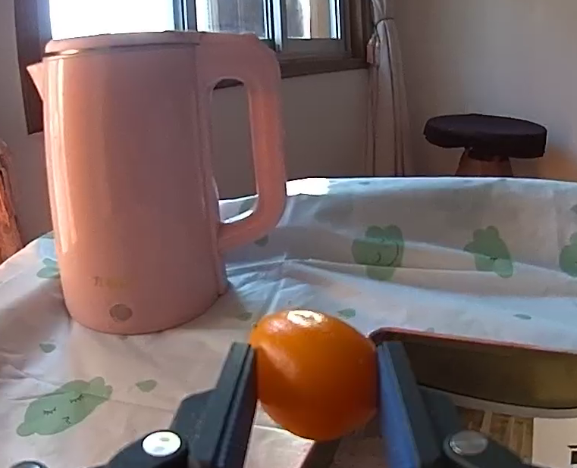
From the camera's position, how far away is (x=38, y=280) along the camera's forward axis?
14.31 inches

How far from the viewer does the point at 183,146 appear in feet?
1.04

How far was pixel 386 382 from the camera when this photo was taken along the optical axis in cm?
10.1

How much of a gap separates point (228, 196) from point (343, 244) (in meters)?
1.20

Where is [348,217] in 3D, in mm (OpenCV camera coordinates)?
(53, -14, 410)

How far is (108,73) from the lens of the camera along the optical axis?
27.3cm

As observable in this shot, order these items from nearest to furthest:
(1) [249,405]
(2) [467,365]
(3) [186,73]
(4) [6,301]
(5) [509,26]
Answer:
(1) [249,405] → (2) [467,365] → (3) [186,73] → (4) [6,301] → (5) [509,26]

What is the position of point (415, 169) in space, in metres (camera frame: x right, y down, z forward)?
(0.689, -0.356, 2.454)

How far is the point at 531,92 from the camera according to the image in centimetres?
213.6

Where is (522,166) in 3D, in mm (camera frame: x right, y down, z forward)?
(1272, -376, 2291)

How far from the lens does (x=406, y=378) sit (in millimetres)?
99

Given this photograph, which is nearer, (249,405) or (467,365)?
(249,405)

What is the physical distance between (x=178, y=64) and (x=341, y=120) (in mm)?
1908

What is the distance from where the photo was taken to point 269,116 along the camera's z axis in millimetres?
340

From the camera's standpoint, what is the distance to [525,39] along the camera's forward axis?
205.5 centimetres

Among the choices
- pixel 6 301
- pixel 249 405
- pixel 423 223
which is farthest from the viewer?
pixel 423 223

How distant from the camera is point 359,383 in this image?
11.1cm

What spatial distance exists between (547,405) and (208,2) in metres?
1.58

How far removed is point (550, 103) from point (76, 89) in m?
2.45

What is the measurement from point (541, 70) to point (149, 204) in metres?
2.41

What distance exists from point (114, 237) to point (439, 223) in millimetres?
271

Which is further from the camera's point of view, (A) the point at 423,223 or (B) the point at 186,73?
(A) the point at 423,223

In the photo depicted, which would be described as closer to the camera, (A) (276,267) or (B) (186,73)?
(B) (186,73)
